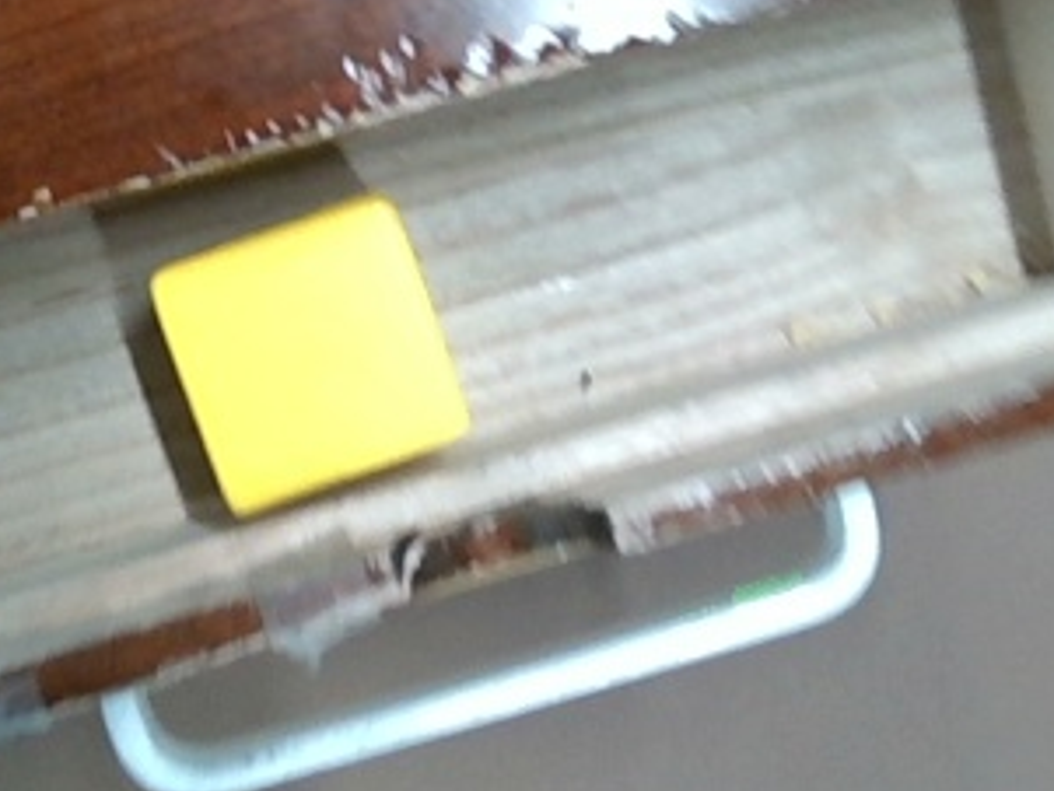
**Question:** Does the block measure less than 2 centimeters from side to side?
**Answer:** nope

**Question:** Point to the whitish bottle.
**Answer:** I can't answer that: there isn't a whitish bottle in the photo.

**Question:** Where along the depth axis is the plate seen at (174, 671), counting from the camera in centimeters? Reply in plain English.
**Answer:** I can't see the plate here.

